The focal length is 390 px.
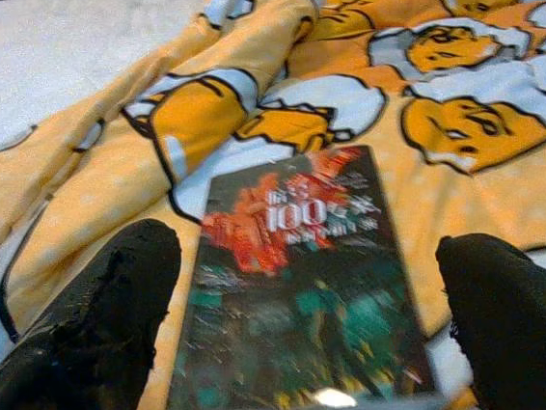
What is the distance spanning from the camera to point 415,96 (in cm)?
38.4

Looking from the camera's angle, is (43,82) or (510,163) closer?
(510,163)

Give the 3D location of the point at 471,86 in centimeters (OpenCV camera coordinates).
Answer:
(19.9, -11.9, 38.9)

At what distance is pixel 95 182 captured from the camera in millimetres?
314

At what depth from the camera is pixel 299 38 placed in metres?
0.477

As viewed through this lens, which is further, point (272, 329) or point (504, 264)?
point (272, 329)

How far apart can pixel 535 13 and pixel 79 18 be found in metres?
0.858

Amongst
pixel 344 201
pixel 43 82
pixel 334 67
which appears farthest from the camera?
pixel 43 82

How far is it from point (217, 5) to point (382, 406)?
45.8 cm

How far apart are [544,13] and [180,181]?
546 mm

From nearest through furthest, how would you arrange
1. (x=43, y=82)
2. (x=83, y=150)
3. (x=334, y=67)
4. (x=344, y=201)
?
(x=344, y=201), (x=83, y=150), (x=334, y=67), (x=43, y=82)

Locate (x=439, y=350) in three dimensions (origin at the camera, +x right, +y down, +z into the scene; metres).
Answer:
(0.086, 0.075, 0.199)

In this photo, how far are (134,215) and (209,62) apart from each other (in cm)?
18.1

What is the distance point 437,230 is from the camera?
0.256m

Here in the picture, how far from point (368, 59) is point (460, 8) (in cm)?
21.1

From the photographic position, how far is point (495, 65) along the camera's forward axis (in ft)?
1.368

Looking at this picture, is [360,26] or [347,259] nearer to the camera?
[347,259]

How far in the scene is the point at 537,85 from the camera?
378mm

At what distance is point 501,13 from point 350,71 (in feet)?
0.914

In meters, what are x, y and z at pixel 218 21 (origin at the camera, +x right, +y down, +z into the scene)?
(-0.064, -0.216, 0.462)

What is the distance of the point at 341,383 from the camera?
0.192m

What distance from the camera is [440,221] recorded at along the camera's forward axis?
0.261 meters

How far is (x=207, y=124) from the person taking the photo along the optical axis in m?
0.360
